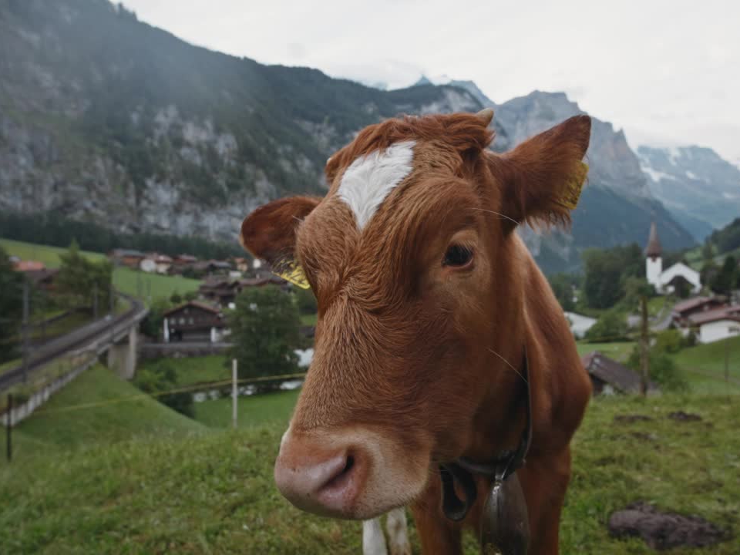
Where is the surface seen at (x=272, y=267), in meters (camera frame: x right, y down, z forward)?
(-0.54, -0.06, 2.69)

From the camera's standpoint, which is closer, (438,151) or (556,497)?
(438,151)

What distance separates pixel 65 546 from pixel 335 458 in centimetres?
502

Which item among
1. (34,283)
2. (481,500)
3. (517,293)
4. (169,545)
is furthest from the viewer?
(34,283)

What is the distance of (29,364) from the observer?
31326 mm

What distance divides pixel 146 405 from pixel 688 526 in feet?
73.4

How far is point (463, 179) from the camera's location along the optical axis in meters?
1.64

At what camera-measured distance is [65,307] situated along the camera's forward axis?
45425mm

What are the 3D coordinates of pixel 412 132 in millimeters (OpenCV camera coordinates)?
(164, -556, 1782)

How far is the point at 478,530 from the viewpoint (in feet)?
8.69

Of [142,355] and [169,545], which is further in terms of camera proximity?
[142,355]

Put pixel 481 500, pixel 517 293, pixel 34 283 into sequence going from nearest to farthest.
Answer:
pixel 517 293 → pixel 481 500 → pixel 34 283

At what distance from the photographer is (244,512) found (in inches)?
196

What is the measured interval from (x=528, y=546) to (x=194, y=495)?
14.6ft

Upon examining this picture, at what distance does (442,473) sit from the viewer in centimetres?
235

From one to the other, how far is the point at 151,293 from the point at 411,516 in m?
44.1

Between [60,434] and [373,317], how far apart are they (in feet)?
65.9

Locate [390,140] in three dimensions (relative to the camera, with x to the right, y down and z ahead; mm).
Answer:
(80, -515, 1758)

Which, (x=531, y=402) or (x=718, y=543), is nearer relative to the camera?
(x=531, y=402)

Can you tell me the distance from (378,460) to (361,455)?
0.17ft

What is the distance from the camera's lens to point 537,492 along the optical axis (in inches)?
99.1

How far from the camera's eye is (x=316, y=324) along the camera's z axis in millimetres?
1632

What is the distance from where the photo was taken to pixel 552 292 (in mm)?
3467
